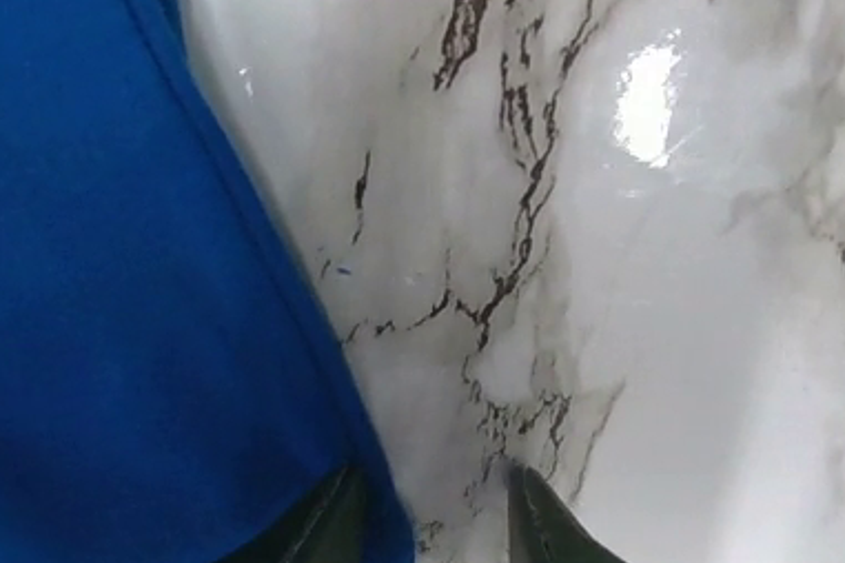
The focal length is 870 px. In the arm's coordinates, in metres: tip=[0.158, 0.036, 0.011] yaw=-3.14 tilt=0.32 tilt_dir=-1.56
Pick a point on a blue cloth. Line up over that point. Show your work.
Blue cloth: at (54, 377)
Spot straight below the gripper: (435, 470)
Offset right in the image ≈ -0.057 m
Offset up in the image ≈ 0.024 m
Image right, in the arm's axes = (cos(yaw), sin(yaw)) = (cos(-3.14), sin(-3.14)) = (-1.000, -0.002)
Image up, in the arm's axes = (-sin(yaw), cos(yaw)) = (0.002, -1.000)
Move = offset right * image right + offset up * image up = -0.057 * (-1.000, -0.002) + 0.024 * (0.002, -1.000) = (0.057, -0.024) m
New position = tip + move = (0.158, 0.036) + (0.057, -0.024) = (0.215, 0.012) m
Distance to move = sqrt(0.057^2 + (-0.024)^2) = 0.062 m
Lined up before moving (within 0.02 m)? 0.062 >= 0.02, so no
